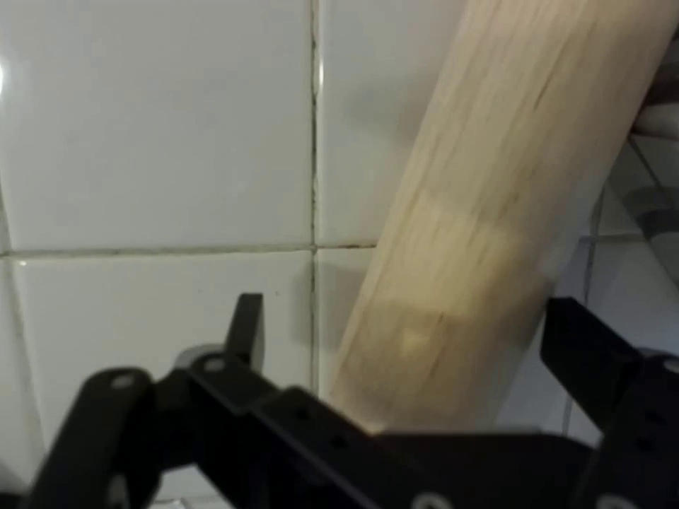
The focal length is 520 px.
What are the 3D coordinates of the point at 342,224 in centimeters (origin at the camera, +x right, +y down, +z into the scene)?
(0.1, -1.1, 19.7)

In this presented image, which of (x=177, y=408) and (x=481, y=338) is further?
(x=481, y=338)

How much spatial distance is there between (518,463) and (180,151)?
0.145 metres

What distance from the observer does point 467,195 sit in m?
0.147

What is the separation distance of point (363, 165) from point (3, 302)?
5.61 inches

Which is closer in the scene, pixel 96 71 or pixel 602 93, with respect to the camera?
pixel 602 93

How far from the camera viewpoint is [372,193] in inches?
7.68

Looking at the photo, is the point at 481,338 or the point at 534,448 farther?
the point at 481,338

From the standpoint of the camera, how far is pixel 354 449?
0.083m

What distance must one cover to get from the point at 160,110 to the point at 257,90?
0.034 metres

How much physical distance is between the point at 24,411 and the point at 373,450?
176 mm

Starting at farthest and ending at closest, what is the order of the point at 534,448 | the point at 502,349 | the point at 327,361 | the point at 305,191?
the point at 327,361 → the point at 305,191 → the point at 502,349 → the point at 534,448

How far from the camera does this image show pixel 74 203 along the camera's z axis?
0.180 meters

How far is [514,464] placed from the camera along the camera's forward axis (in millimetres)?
90

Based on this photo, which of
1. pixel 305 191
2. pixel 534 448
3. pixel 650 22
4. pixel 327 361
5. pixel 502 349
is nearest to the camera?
pixel 534 448

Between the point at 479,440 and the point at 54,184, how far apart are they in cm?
16.1

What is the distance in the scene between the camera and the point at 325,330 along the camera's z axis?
207mm

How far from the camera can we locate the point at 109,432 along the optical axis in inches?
3.57

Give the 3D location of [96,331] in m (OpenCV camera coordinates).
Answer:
(-0.093, 0.030, 0.193)

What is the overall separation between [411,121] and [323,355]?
0.319 feet

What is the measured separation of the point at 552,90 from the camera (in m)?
0.138

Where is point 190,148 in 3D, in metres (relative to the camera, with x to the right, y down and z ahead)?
(-0.053, -0.038, 0.181)

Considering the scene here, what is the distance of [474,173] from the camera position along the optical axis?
0.146m
